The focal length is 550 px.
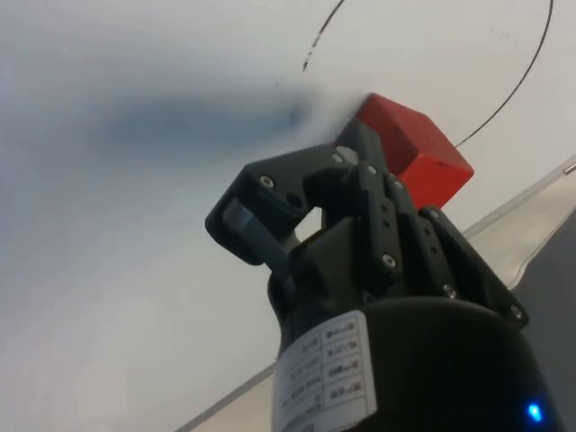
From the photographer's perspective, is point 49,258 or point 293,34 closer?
point 293,34

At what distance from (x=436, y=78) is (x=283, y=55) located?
101 mm

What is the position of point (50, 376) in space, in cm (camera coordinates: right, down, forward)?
(-16.3, 10.3, 37.6)

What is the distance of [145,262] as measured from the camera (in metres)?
0.326

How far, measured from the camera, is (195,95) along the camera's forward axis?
253 mm

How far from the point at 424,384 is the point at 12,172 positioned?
0.209 meters

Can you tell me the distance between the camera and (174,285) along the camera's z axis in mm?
355

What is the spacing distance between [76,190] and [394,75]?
0.174m

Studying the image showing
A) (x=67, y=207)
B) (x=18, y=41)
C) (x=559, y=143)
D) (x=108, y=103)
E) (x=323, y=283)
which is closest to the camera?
(x=323, y=283)

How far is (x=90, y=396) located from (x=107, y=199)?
209mm

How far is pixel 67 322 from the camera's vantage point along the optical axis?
0.340m

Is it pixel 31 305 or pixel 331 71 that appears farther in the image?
pixel 31 305

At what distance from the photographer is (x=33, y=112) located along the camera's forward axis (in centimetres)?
22.7

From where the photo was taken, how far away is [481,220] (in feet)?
1.516

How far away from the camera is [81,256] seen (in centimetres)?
30.0

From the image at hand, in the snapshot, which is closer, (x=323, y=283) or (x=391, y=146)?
(x=323, y=283)

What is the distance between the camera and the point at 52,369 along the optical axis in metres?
0.371

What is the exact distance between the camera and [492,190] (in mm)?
433

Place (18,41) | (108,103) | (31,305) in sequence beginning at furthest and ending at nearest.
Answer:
(31,305) → (108,103) → (18,41)

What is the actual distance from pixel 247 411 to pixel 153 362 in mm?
193

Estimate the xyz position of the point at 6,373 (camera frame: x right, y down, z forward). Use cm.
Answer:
(-18.1, 9.5, 35.3)

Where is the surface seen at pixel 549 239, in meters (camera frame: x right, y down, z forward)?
(0.243, 0.013, 0.517)

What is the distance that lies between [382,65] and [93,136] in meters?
0.147
